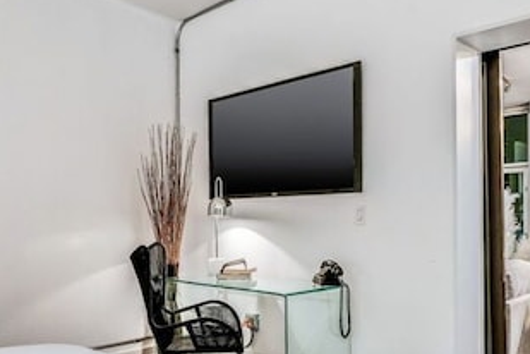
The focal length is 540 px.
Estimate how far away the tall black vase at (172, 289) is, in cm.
376.9
